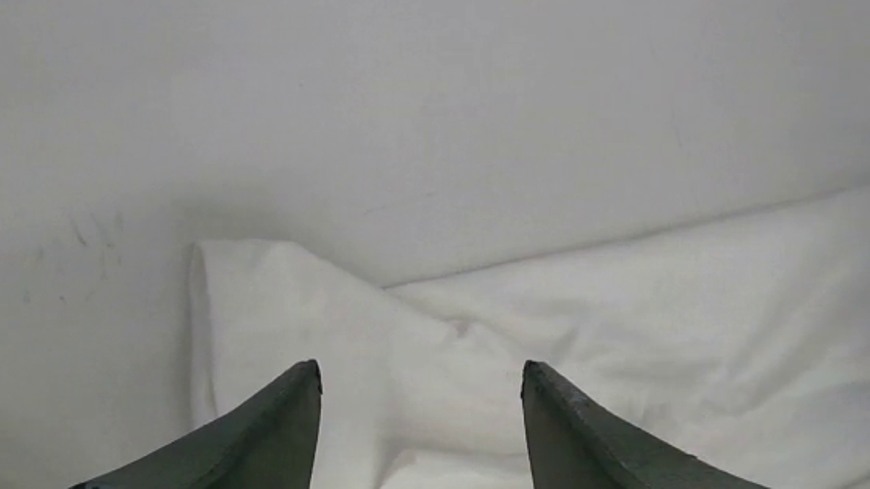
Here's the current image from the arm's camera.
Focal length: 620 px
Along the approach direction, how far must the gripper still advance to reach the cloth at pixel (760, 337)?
About 12.4 cm along the axis.
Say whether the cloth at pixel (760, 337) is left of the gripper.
No
